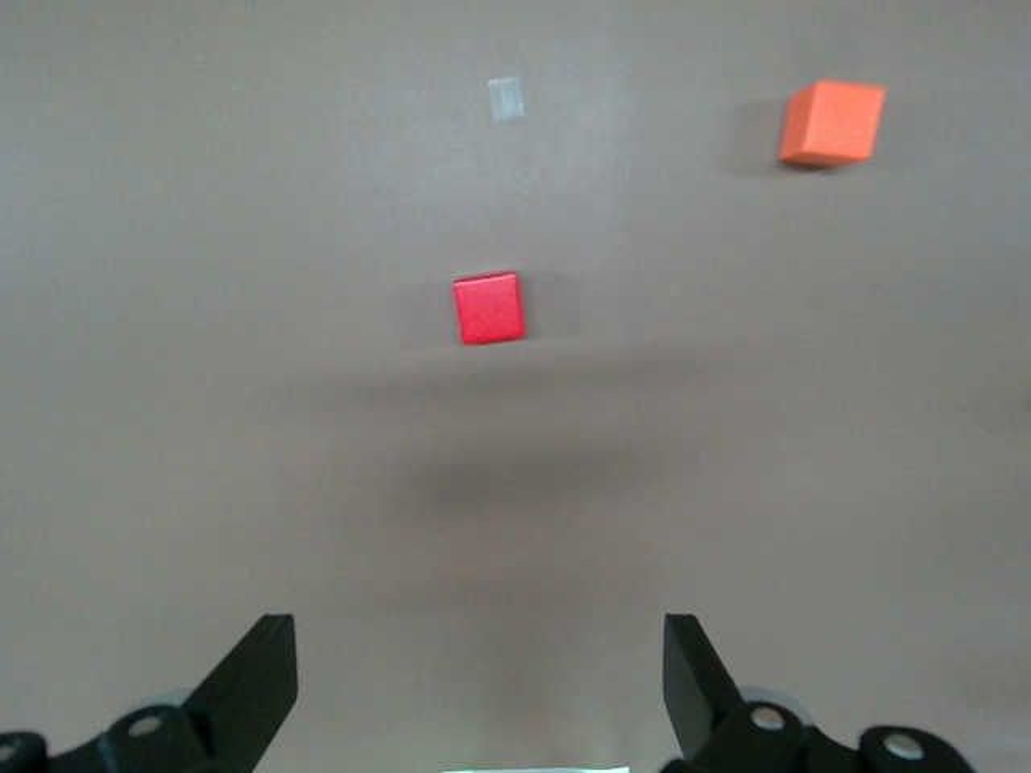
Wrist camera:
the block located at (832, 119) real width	6.4 cm
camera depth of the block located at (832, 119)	44.5 cm
